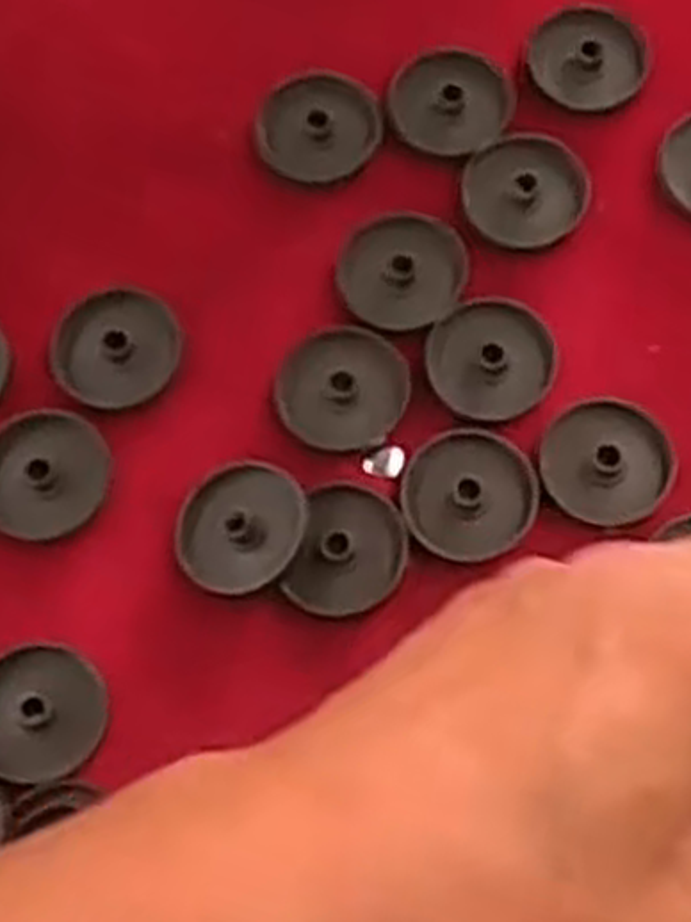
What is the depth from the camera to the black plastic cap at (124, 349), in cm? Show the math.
Edge pixels: (49, 351), (183, 351)
Physical size across the line of sight ≈ 3.4 cm
Size in the image = 183 - 49 = 134 px
Focal length ≈ 1410 px
Depth = focal length * physical size / size in the image = 1410 * 3.4 / 134 = 35.8 cm
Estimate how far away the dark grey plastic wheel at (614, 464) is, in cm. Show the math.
Edge pixels: (537, 464), (676, 464)
Physical size across the line of sight ≈ 3.5 cm
Size in the image = 676 - 537 = 139 px
Depth = focal length * physical size / size in the image = 1410 * 3.5 / 139 = 35.5 cm
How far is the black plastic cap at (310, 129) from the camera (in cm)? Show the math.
Edge pixels: (252, 129), (383, 129)
Physical size across the line of sight ≈ 3.5 cm
Size in the image = 383 - 252 = 131 px
Depth = focal length * physical size / size in the image = 1410 * 3.5 / 131 = 37.7 cm
